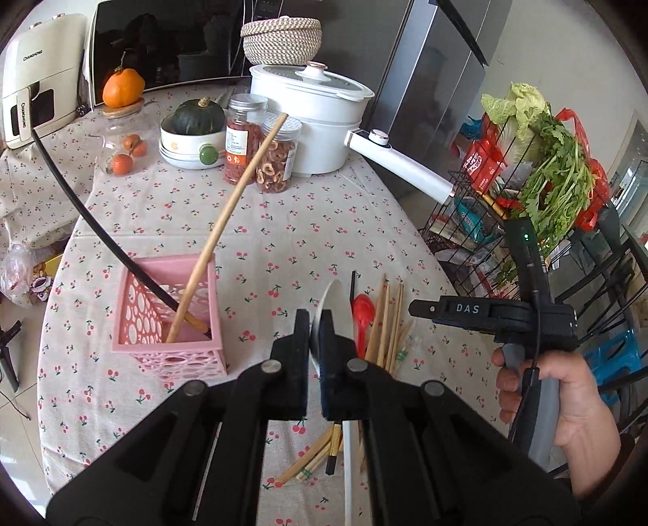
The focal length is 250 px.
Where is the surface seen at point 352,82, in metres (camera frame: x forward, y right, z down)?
(0.415, 0.080, -0.351)

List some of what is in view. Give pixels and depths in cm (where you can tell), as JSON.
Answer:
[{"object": "white plastic spoon", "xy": [335, 302], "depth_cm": 13.9}, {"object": "orange", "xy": [121, 87]}, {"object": "squash", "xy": [197, 118], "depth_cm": 34.6}, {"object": "white pot", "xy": [312, 117], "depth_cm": 34.9}, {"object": "wooden chopstick", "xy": [227, 218], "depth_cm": 16.2}, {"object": "pink perforated basket", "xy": [170, 319]}]

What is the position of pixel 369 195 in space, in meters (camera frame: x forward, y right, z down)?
(0.466, 0.109, -0.115)

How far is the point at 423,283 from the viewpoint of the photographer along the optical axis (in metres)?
0.345

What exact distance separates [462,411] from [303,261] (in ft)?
0.925

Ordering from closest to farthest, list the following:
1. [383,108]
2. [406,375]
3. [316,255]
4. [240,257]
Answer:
[406,375] → [240,257] → [316,255] → [383,108]

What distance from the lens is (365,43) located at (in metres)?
0.471

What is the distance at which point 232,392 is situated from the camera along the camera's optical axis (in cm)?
6.3

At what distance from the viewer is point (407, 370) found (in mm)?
249

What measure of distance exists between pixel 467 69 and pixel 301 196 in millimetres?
904

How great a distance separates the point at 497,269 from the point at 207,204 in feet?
1.774

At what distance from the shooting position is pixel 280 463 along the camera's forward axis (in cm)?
16.1

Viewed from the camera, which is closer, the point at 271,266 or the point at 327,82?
the point at 271,266

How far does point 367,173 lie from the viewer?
0.520 metres

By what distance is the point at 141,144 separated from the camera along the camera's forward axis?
1.225ft

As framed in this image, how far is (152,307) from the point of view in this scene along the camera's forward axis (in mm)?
194

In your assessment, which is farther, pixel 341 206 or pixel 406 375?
pixel 341 206

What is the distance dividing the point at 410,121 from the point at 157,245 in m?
0.693
